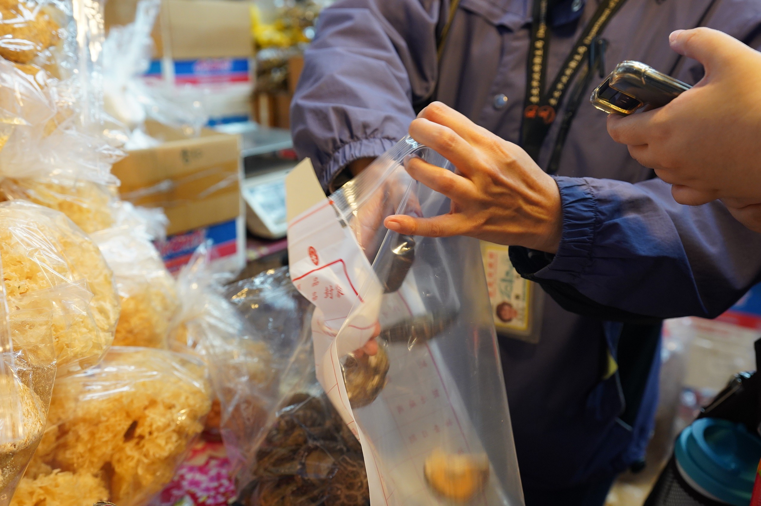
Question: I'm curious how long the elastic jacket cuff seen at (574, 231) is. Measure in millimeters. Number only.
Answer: 100

